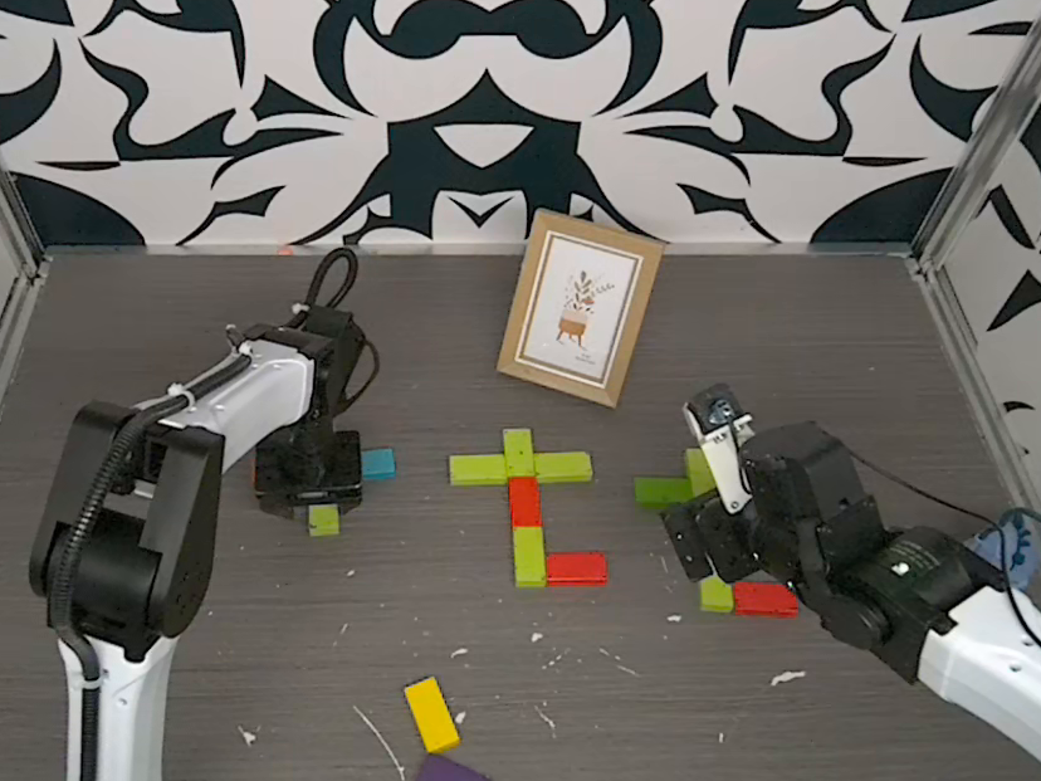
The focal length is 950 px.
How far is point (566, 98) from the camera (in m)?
1.099
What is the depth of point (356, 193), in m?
1.204
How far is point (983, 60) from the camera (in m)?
1.062
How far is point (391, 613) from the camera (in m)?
0.933
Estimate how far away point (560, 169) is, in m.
1.180
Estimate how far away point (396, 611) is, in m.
0.933
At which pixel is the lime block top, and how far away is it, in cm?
(464, 470), 101.1 cm
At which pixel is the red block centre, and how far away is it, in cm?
(524, 499), 99.8 cm
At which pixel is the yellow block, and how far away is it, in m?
(430, 709), 0.859 m
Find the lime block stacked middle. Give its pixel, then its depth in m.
(521, 455), 1.025 m
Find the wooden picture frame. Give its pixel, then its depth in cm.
(581, 298), 105.5 cm
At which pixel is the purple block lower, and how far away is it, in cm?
(448, 779), 83.6 cm
